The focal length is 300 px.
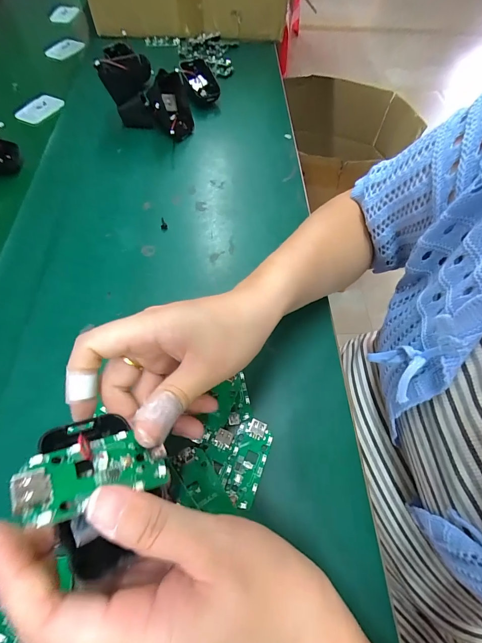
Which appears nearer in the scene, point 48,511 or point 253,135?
point 48,511

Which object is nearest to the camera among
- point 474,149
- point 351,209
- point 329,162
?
point 474,149

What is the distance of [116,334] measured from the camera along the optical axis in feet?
0.539

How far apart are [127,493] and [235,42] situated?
729mm

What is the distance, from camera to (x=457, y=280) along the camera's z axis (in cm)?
19.9

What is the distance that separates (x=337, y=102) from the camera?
93.2cm

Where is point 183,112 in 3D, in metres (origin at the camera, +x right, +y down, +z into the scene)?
(-0.081, -0.295, 0.433)

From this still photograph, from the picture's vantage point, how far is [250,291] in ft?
0.656

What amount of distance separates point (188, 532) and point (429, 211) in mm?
253

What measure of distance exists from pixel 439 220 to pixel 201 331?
0.585 ft

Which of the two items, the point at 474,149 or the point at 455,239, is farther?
the point at 455,239

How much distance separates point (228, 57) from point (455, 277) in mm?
571

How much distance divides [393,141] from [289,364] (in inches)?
40.47

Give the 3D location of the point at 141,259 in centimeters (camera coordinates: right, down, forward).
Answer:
(-10.9, -6.7, 33.5)

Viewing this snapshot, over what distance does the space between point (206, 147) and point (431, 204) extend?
0.322m

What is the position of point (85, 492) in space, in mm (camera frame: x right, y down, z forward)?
(-68, 75, 133)

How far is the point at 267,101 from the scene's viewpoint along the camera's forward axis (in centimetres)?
50.1

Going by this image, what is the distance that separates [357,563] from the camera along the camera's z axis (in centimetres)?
21.7

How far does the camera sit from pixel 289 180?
0.409 meters

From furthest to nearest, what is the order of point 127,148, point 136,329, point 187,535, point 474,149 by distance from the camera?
1. point 127,148
2. point 474,149
3. point 136,329
4. point 187,535

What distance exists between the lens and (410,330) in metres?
0.236

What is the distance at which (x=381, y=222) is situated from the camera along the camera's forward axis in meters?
0.261

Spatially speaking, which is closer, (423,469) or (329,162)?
(423,469)
